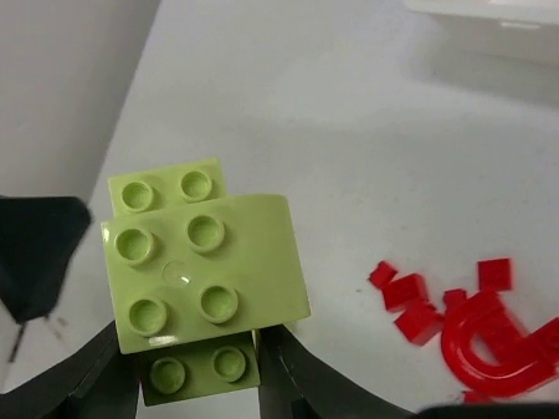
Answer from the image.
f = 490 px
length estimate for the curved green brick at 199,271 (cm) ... 4.4
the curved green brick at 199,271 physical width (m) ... 0.030
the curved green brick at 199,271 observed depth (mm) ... 112
